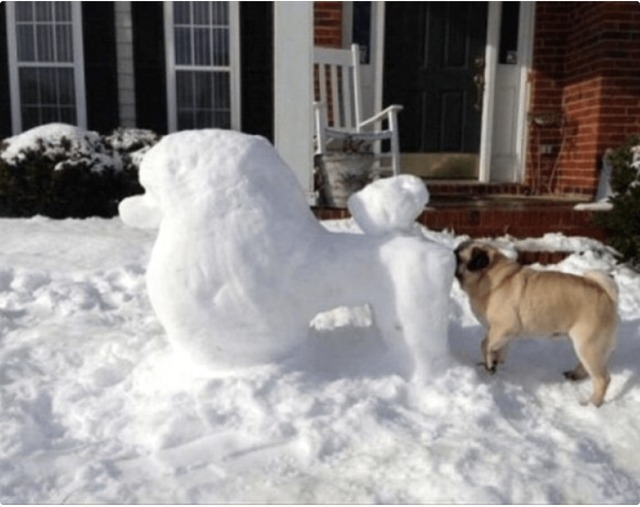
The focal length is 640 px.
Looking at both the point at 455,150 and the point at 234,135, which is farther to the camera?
the point at 455,150

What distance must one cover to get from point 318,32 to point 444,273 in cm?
538

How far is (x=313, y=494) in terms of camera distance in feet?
6.99

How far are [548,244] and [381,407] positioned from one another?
315cm

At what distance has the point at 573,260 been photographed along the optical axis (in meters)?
4.82

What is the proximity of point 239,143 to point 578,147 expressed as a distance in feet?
19.8

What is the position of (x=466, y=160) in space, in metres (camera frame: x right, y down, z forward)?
(1.88, -1.20, 8.16)

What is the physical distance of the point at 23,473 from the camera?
224cm

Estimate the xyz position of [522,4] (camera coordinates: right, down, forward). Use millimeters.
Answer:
(2442, -3000, 7668)

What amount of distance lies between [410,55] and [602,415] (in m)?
6.04

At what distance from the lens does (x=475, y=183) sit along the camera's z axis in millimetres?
7863

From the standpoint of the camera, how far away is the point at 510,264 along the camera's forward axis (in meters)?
2.81

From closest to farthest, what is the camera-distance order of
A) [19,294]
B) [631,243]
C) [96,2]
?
[19,294] → [631,243] → [96,2]

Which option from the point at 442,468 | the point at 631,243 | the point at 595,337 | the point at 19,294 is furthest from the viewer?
the point at 631,243

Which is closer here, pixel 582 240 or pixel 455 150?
pixel 582 240

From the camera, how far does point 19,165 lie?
6.18 metres

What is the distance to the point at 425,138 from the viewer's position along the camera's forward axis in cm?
809

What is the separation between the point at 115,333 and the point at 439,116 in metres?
5.79

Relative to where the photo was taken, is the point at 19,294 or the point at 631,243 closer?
the point at 19,294

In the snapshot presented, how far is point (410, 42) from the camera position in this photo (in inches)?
308

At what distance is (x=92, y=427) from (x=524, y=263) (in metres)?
3.55

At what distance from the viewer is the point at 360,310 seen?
145 inches

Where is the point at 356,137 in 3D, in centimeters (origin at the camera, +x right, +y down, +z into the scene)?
(34, -109, 598)
